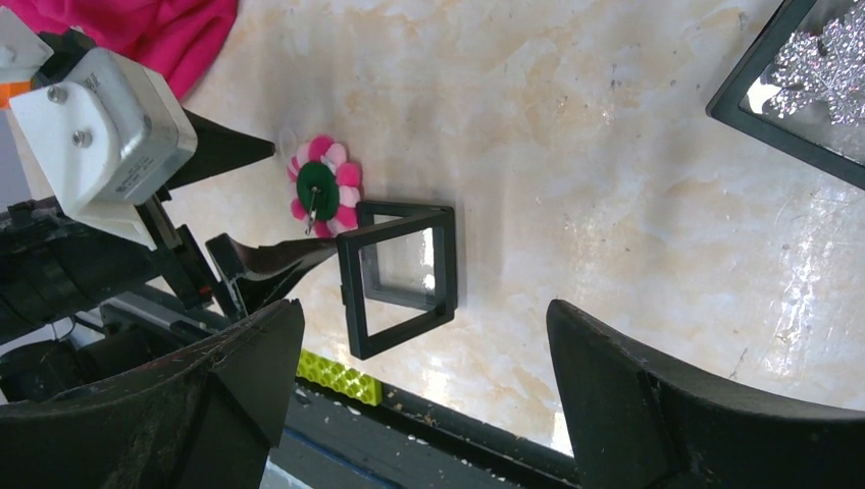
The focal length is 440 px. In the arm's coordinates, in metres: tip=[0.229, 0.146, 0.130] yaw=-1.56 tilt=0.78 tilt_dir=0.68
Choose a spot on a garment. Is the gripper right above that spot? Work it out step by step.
Garment: pixel (166, 33)
Going straight down, the gripper lands at: (534, 234)
Error right in the picture ~ -0.273 m
Error up in the picture ~ 0.120 m
Picture right, in the arm's axes = (cos(yaw), sin(yaw)) = (cos(-1.56), sin(-1.56)) = (0.011, -1.000)
Picture up, in the arm's axes = (-sin(yaw), cos(yaw)) = (1.000, 0.011)
Move = error right * picture right + error up * picture up = -0.273 * (0.011, -1.000) + 0.120 * (1.000, 0.011) = (0.117, 0.274) m
Goal = tip + move = (0.229, 0.146) + (0.117, 0.274) = (0.346, 0.420) m
Distance to move = sqrt(0.117**2 + 0.274**2) = 0.298 m
Lined up (within 0.02 m)? 0.298 >= 0.02, so no
